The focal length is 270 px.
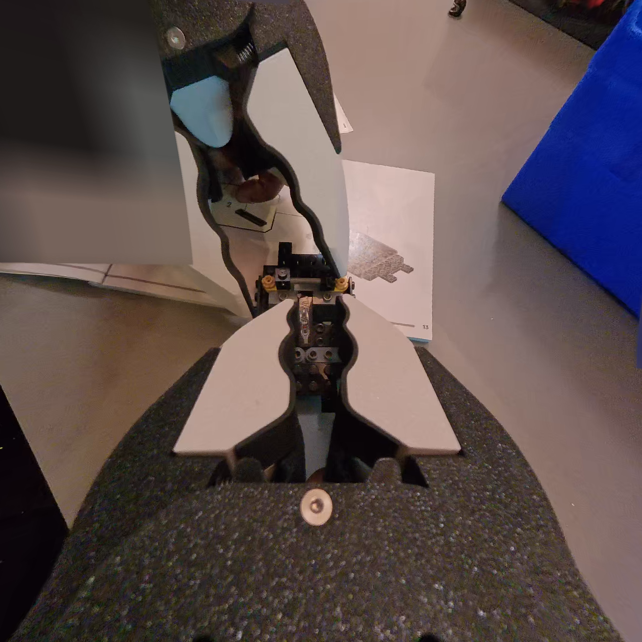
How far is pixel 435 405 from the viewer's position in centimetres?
7.3

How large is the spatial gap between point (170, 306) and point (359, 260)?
0.116 meters

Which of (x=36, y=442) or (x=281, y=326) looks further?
(x=36, y=442)

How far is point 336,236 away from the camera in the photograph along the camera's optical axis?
0.425 ft

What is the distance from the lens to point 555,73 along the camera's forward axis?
0.253 m

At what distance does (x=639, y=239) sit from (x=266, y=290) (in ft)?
0.659

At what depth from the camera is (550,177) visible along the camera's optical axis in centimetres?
16.0

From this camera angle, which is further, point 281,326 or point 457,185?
point 457,185

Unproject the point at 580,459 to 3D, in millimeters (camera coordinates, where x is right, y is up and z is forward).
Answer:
(133, -71, 138)

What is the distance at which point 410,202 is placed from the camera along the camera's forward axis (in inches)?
7.50

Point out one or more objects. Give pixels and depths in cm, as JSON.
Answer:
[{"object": "model", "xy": [315, 369], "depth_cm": 13.7}]

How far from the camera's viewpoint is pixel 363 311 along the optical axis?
0.374 feet

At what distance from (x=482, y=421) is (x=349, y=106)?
25.5 cm

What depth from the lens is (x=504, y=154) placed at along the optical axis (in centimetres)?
21.2

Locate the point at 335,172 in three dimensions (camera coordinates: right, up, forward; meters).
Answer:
(0.006, 0.066, 0.120)

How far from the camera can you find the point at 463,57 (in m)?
0.254

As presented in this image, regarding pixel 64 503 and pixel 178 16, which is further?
pixel 64 503
